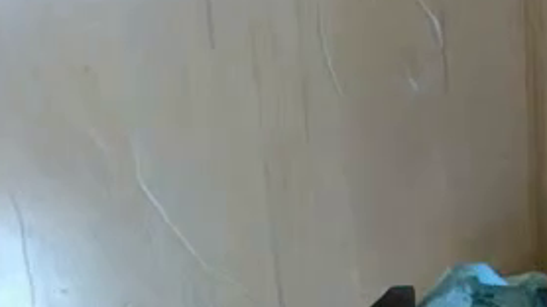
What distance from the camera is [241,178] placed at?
0.391 ft

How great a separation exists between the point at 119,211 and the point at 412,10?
0.072 metres

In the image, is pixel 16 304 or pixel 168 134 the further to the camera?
pixel 16 304

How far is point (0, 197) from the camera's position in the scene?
0.148 meters

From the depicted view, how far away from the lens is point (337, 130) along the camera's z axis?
108 mm

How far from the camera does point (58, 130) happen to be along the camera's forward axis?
0.442ft

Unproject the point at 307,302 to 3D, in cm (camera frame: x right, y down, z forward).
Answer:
(0.7, 2.8, 12.1)

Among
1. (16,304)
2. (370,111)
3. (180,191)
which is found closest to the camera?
(370,111)

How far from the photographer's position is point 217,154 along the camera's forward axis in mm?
120

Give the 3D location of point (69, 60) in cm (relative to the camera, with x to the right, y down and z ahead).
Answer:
(-3.6, -1.7, 12.8)

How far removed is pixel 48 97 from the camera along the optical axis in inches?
5.24

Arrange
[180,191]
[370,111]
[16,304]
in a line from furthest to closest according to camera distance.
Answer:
1. [16,304]
2. [180,191]
3. [370,111]

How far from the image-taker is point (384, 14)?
0.322ft

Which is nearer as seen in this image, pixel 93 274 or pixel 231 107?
pixel 231 107

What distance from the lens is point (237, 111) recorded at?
0.115m

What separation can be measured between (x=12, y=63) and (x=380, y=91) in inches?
2.85

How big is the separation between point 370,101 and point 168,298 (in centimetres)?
6.2

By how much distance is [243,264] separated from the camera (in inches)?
4.92

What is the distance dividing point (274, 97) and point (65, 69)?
4.2 centimetres

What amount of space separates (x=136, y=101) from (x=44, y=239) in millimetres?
42

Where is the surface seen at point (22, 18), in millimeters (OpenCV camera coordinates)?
(-44, -24, 130)

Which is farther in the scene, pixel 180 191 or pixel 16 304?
pixel 16 304
